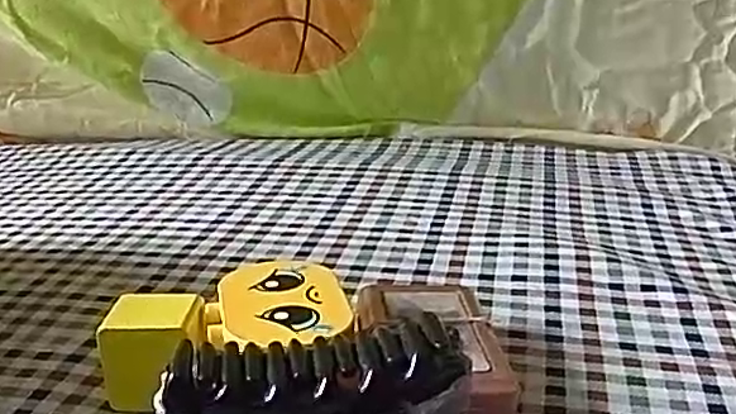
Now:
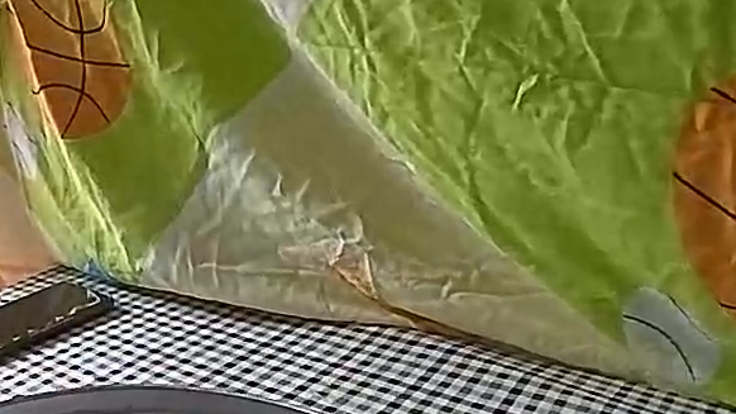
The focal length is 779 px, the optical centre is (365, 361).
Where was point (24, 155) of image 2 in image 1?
out of view
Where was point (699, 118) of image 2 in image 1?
out of view
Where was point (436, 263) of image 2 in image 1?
[3, 84]
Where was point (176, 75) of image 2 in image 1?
out of view
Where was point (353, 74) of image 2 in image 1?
out of view
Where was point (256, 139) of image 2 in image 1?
out of view
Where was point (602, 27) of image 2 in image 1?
out of view
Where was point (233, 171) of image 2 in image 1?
out of view
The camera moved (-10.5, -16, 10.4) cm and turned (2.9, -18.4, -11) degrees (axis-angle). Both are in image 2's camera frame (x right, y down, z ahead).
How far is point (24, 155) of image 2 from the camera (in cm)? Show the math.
Match in image 1: out of view, so can't triangulate
Depth by eye ≈ 58.9 cm
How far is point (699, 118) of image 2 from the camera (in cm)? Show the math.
Match in image 1: out of view, so can't triangulate
Depth by eye ≈ 35.9 cm
